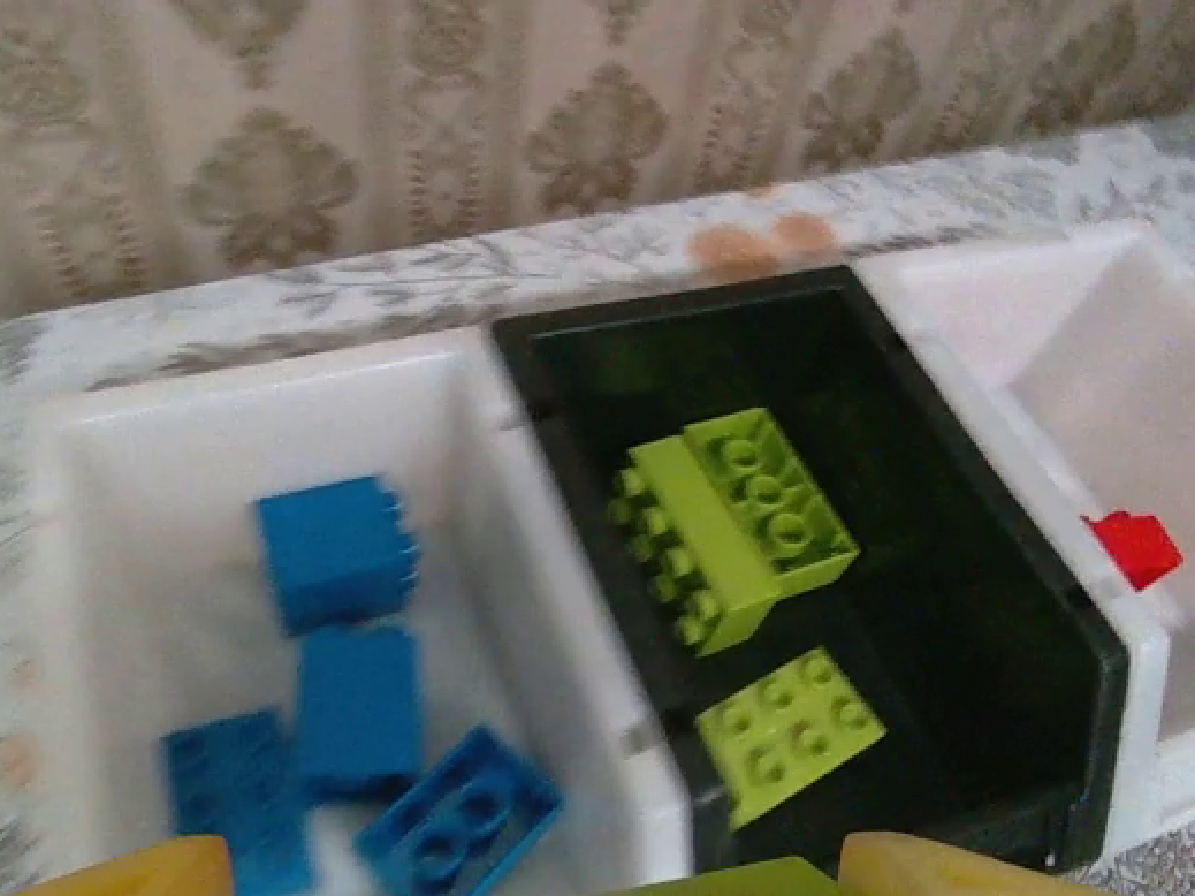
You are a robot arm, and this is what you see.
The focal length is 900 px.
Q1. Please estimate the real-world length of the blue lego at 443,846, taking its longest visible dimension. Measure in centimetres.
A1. 4.8 centimetres or so.

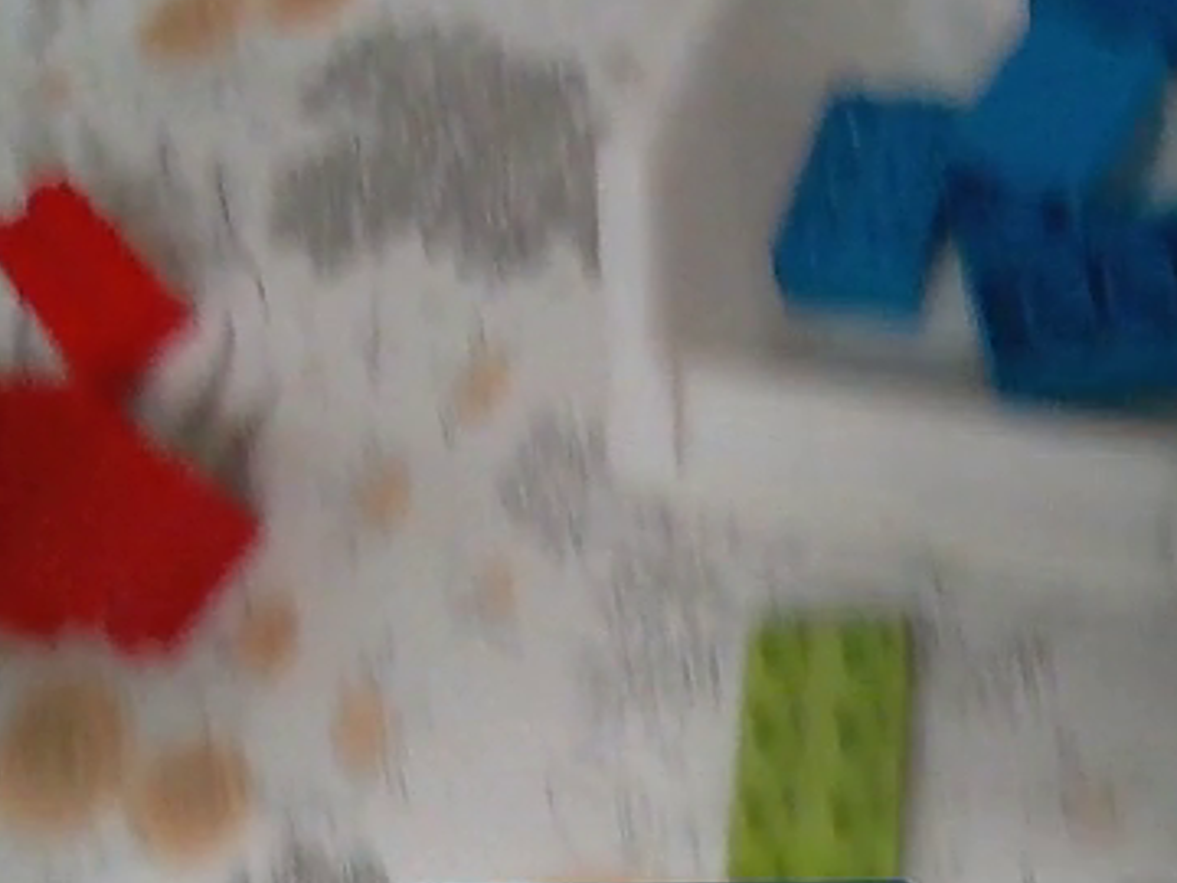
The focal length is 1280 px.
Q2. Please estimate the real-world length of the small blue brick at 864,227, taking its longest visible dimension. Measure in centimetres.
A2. 5.0 centimetres or so.

